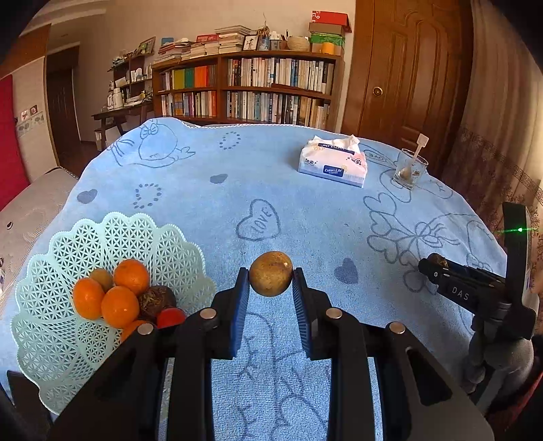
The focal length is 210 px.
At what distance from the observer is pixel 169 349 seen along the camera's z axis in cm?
6.1

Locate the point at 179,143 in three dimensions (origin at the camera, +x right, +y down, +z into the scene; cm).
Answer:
(-20.8, -18.2, 42.7)

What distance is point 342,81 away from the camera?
110.8 centimetres

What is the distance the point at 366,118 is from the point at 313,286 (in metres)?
1.398

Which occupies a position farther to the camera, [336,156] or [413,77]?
[413,77]

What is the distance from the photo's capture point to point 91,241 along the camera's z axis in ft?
0.565

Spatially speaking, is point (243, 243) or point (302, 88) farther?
point (302, 88)

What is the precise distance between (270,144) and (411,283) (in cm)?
39.8

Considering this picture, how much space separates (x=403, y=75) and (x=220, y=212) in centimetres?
145.8

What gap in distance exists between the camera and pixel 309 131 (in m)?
0.511

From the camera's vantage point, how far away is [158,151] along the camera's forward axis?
373 millimetres

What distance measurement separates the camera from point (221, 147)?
1.462ft

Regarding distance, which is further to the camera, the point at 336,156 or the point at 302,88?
the point at 302,88

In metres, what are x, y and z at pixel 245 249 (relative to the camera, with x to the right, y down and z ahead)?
(-0.027, 0.031, 0.237)

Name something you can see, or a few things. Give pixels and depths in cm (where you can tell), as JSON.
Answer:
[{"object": "yellow-brown round fruit", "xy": [270, 273], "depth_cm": 11.3}, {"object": "blue towel", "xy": [305, 210], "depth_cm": 30.1}, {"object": "pale green lattice basket", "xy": [85, 237]}]

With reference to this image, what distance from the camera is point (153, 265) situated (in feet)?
0.628

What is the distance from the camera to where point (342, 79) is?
107.3cm

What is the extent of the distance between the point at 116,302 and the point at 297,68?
1.405 metres
